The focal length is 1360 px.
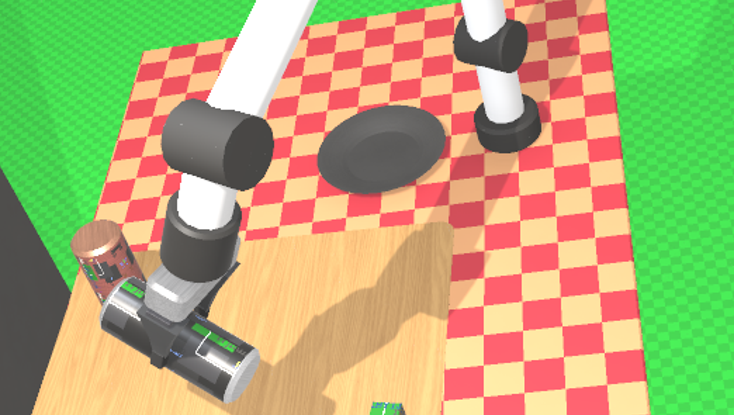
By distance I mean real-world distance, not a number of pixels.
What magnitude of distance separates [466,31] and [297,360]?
39.2cm

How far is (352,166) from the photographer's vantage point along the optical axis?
5.126 ft

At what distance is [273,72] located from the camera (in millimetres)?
1013

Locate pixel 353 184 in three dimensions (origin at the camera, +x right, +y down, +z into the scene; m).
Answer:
(-0.015, -0.025, 1.526)

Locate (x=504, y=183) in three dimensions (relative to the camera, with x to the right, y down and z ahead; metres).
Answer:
(0.151, -0.026, 1.488)

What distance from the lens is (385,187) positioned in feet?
4.94

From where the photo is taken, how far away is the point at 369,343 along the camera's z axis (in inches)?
53.67

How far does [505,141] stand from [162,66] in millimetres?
533

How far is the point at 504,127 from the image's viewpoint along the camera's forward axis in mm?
1502

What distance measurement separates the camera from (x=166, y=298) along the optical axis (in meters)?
1.06

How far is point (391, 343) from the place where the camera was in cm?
135.6

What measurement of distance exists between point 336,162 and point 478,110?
6.86 inches

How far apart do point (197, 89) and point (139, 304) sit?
0.65 metres

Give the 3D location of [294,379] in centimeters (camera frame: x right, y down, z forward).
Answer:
(-7.2, 17.1, 135.2)

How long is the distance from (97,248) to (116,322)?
0.744 feet

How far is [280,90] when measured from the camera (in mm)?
1707

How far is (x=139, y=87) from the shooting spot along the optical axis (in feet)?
5.85
